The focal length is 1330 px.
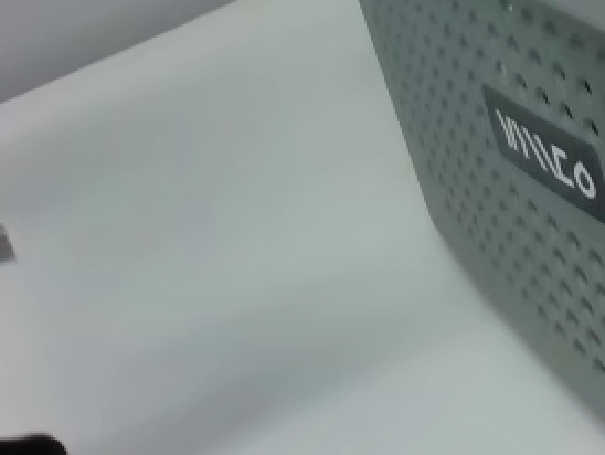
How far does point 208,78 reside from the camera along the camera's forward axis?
0.655 m

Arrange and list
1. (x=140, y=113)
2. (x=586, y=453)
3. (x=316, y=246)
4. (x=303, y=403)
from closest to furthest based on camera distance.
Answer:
(x=586, y=453)
(x=303, y=403)
(x=316, y=246)
(x=140, y=113)

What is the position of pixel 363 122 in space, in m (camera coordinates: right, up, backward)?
(0.026, 0.045, -0.569)

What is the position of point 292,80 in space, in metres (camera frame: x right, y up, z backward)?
(-0.005, 0.069, -0.623)

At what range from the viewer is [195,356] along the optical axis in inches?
18.47

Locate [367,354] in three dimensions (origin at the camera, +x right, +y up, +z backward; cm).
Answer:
(2.1, -4.2, -44.0)

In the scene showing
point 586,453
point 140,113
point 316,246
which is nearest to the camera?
point 586,453

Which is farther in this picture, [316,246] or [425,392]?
[316,246]

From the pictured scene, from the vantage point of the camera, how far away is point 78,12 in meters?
0.730

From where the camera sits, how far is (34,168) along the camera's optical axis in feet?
2.075

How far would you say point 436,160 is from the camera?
41.6 centimetres

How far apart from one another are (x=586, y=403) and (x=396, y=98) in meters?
0.117

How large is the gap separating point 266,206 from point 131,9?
0.243 meters

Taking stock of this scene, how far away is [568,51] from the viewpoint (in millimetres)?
276

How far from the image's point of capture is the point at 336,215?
51.5 cm

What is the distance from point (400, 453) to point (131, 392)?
0.366 feet

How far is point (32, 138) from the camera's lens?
662mm

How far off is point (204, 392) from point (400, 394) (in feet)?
0.235

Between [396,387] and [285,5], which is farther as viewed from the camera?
[285,5]

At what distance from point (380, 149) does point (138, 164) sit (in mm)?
119

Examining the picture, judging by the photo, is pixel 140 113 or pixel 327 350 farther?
pixel 140 113

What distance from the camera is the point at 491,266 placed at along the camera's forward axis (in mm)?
408

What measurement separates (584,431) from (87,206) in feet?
0.909
